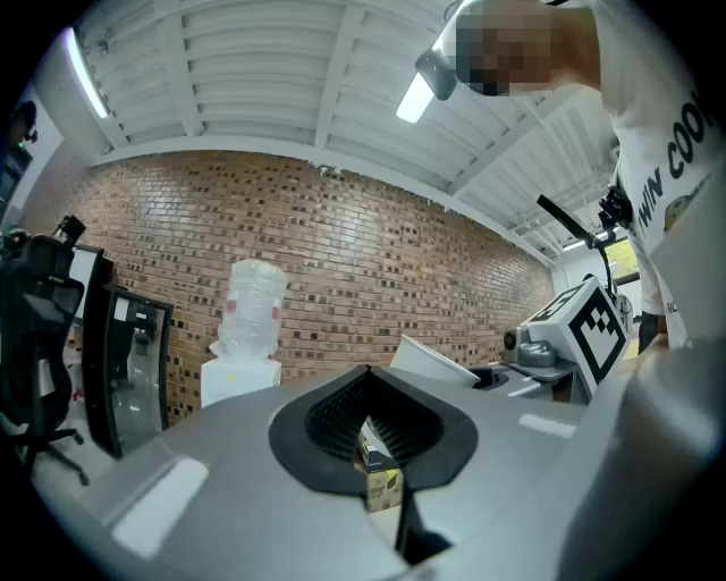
less depth (the dispenser @ <241, 362> vs pixel <226, 375>): pixel <226, 375>
pixel <478, 323> depth (metres): 1.49
Euclidean distance the dispenser @ <241, 362> to pixel <466, 319> (metres): 1.70
pixel <338, 185> depth from viewpoint (metres): 1.32
pixel <390, 347> depth (from camera) (metres): 1.16
pixel <488, 226> depth (metres): 1.97
Euclidean pixel <390, 347>–pixel <327, 258> (metres): 0.77
